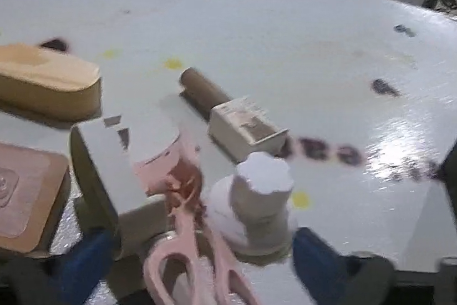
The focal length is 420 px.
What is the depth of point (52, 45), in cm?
31.8
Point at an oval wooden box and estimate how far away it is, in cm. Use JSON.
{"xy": [41, 80], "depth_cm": 24.2}
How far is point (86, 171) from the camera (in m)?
0.171
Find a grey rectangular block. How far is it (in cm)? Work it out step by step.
Pixel: (113, 171)
Endpoints: (70, 131), (146, 242)
Size in pixels = √((146 − 70)² + (242 − 131)²) = 135 px
Actual size ≈ 5.7 cm
Depth = focal length × actual size / size in pixels = 420 × 5.7 / 135 = 17.7 cm
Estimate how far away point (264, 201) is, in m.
0.190
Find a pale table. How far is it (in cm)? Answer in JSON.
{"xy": [258, 44], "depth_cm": 36.4}
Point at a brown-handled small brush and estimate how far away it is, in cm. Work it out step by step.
Pixel: (231, 110)
Endpoints: (211, 137), (243, 97)
Size in pixels = √((243 − 211)² + (137 − 97)²) = 51 px
Actual size ≈ 3.2 cm
Depth = focal length × actual size / size in pixels = 420 × 3.2 / 51 = 26.4 cm
